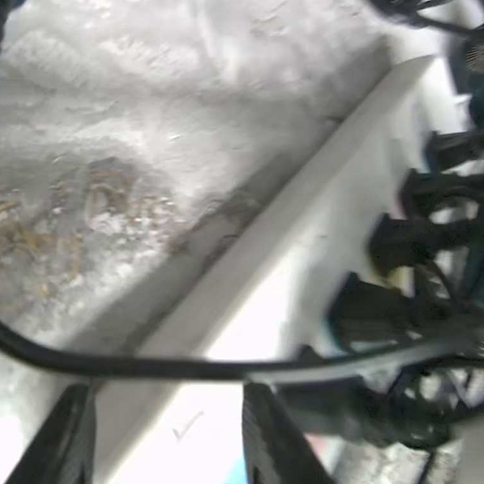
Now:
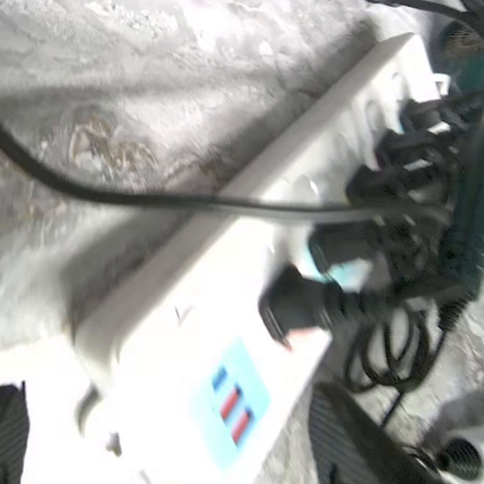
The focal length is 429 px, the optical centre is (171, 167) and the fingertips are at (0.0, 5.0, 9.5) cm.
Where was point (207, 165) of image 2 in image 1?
[231, 211]
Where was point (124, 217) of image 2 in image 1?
[145, 281]
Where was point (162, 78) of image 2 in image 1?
[183, 120]
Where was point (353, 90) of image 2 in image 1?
[373, 125]
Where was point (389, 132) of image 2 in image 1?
[412, 171]
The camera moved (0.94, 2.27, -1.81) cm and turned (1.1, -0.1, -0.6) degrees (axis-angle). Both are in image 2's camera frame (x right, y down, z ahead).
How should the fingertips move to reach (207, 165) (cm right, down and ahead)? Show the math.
Same point in image 1: (231, 211)
Lens distortion: small
Corrected for the turn = (231, 211) rotated by (-1.1, 0.1, 0.6) degrees = (231, 220)
Parallax in y = 220 - 165 = 55 px
Pixels from centre = 220 - 167 = 53 px
Depth = (focal length * move down - pixels from centre * move ahead) / parallax = (429 * 2.27 - 53 * (-1.81)) / 55 = (973.83 - (-95.93)) / 55 = 1069.76 / 55 = 19.5 cm
Right of the camera = (x - centre x) * depth / focal length = (207 - 171) * 19.5 / 429 = 1.6 cm
Down from the camera = (y - centre y) * depth / focal length = (165 - 167) * 19.5 / 429 = -0.1 cm
Offset = (right, down, depth) - fingertips = (1.6, -0.1, 19.5) - (0.0, 5.0, 9.5) = (1.6, -5.1, 10.0) cm
Between the fingers? no
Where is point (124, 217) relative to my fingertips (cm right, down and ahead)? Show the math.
Same point in image 1: (145, 281)
Lens distortion: small
Corrected for the turn = (145, 281) rotated by (-1.1, 0.1, 0.6) degrees = (144, 290)
Parallax in y = 290 - 217 = 73 px
Pixels from centre = 290 - 167 = 123 px
Depth = (focal length * move down - pixels from centre * move ahead) / parallax = (429 * 2.27 - 123 * (-1.81)) / 73 = (973.83 - (-222.63)) / 73 = 1196.46 / 73 = 16.4 cm
Right of the camera = (x - centre x) * depth / focal length = (124 - 171) * 16.4 / 429 = -1.8 cm
Down from the camera = (y - centre y) * depth / focal length = (217 - 167) * 16.4 / 429 = 1.9 cm
Offset = (right, down, depth) - fingertips = (-1.8, 1.9, 16.4) - (0.0, 5.0, 9.5) = (-1.8, -3.1, 6.9) cm
Between the fingers? no
